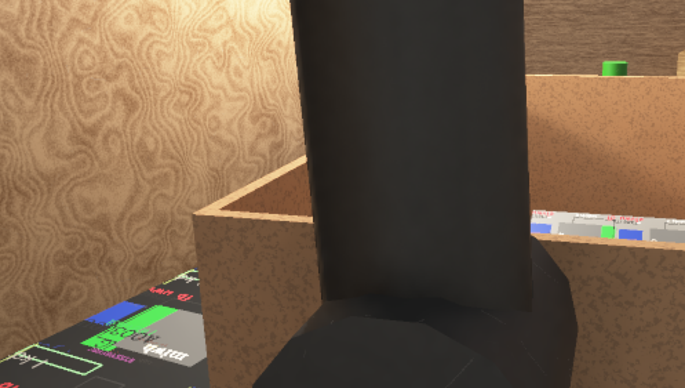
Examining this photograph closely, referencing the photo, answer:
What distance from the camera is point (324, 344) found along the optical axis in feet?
0.777

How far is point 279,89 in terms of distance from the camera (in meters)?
1.046

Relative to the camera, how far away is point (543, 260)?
308 millimetres

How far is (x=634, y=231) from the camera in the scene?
2.586ft

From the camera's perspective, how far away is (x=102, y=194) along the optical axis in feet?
2.694

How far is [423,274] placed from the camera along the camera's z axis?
0.782 ft

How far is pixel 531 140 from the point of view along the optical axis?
91.2cm

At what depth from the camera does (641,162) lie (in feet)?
2.845

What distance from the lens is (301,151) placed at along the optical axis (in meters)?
1.105
